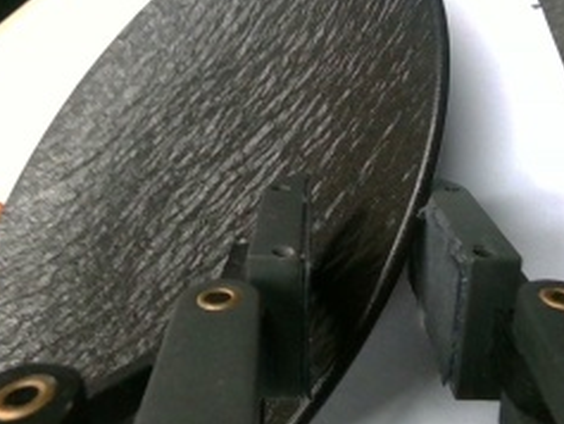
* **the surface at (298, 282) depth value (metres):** 0.075
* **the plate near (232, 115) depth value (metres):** 0.182
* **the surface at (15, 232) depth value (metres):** 0.224
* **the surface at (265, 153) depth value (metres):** 0.162
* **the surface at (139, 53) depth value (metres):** 0.229
